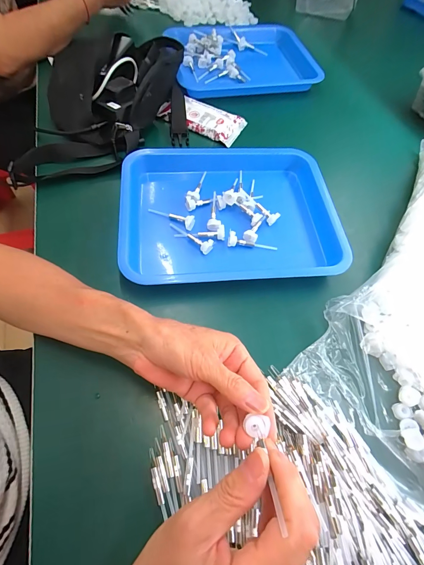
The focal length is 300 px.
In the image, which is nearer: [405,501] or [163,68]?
[405,501]

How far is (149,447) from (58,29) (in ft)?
2.318

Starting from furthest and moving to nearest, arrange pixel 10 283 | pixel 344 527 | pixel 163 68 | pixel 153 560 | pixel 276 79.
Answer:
pixel 276 79 > pixel 163 68 > pixel 10 283 > pixel 344 527 > pixel 153 560

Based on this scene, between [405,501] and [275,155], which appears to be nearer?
[405,501]

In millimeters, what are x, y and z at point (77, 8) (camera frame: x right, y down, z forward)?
(-254, -514, 561)

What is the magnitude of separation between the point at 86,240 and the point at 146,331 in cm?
20.1

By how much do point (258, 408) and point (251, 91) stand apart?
0.568m

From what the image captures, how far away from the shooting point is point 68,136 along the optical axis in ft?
1.477

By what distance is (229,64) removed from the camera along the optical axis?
59.5cm

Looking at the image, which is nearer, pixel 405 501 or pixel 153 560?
pixel 153 560

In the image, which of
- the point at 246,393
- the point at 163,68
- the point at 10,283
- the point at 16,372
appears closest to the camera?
the point at 246,393

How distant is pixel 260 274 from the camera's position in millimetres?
353

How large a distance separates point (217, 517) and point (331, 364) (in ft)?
0.695

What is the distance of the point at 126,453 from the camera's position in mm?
277

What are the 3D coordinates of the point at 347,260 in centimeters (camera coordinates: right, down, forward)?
(16.6, -2.7, 37.1)

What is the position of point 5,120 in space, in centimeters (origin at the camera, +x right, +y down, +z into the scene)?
(-47.7, -37.5, 68.9)

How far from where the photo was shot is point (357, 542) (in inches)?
9.84

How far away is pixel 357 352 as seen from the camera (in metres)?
0.344

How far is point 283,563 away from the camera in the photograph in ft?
0.469

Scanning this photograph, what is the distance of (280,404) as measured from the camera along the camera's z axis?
300 millimetres

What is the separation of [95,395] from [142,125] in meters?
0.393

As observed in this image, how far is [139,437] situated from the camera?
0.283 meters

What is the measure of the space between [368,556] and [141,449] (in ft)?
0.677
